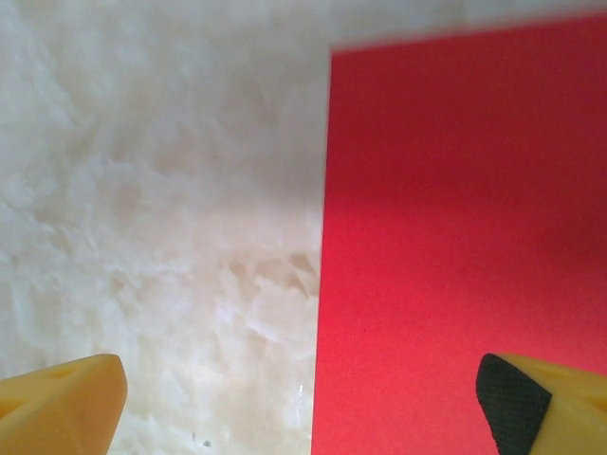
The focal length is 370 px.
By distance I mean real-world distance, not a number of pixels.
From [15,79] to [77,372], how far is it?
0.30 metres

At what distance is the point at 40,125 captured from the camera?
0.27 metres

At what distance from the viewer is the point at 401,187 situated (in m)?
0.15

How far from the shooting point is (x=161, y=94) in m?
0.21

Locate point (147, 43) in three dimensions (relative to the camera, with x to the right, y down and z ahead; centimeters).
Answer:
(-9.0, -10.9, 21.3)

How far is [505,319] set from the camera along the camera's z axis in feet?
0.45

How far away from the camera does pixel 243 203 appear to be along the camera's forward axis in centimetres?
18.8

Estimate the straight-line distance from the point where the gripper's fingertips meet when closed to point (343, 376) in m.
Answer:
0.08

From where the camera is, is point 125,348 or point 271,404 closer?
point 271,404

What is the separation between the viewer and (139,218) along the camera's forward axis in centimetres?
22.3

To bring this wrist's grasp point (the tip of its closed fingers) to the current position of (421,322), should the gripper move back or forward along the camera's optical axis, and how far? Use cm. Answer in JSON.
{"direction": "forward", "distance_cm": 5.7}

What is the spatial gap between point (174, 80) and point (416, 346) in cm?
18.3

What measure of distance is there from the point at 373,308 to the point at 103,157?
19.2cm

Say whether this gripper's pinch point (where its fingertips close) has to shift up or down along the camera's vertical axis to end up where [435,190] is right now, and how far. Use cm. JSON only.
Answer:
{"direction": "up", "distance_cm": 5.2}

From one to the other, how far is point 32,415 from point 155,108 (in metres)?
0.19

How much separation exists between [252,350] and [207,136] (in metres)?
0.11

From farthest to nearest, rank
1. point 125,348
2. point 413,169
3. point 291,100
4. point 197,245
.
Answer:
1. point 125,348
2. point 197,245
3. point 291,100
4. point 413,169

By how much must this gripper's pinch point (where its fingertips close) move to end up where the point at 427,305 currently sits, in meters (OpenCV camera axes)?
(0.049, -0.006, 0.056)

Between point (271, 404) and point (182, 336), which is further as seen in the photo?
point (182, 336)

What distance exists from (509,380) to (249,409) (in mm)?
146

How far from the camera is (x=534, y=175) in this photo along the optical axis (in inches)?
5.13

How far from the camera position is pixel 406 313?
6.03 inches

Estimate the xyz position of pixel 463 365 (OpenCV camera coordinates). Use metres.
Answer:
(0.062, 0.052, 0.144)

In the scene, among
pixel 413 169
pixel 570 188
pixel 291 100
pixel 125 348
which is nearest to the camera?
pixel 570 188

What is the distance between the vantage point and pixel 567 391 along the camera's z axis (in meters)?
0.07

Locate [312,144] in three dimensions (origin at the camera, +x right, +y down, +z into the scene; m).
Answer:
(0.004, -0.039, 0.169)

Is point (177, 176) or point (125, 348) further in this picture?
point (125, 348)
